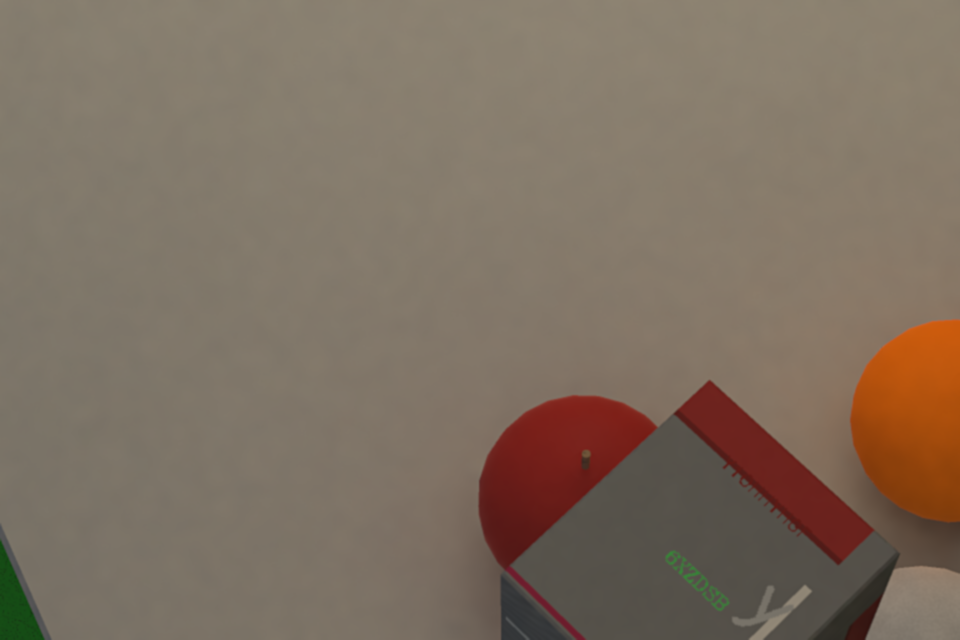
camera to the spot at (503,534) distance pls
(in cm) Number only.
81.2

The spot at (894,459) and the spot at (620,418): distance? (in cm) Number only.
8.6

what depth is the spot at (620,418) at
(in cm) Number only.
81.6

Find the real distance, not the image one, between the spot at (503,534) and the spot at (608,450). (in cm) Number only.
4.1

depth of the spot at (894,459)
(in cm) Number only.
82.1

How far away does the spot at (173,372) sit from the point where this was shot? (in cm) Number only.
88.3

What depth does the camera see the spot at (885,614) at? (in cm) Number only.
78.2

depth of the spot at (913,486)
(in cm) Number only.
82.2

